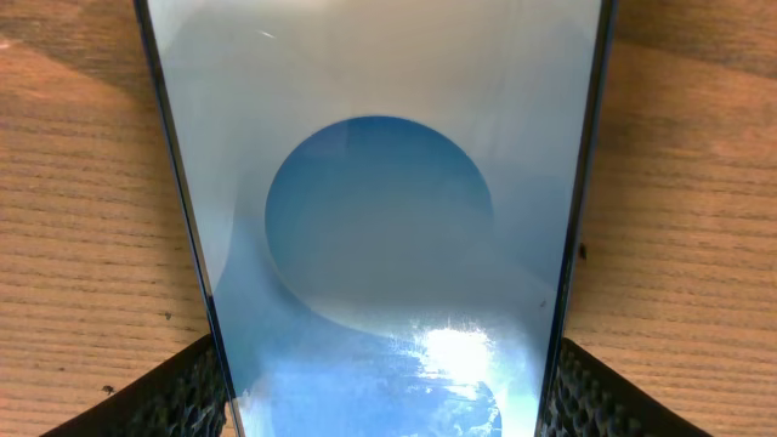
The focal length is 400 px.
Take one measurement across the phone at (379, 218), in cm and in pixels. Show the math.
True size ≈ 8.4 cm
Edges: (186, 218), (577, 218)
Apparent size = 577 - 186 = 391 px
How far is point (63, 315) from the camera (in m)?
0.095
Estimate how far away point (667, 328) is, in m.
0.095
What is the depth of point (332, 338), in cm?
9.0
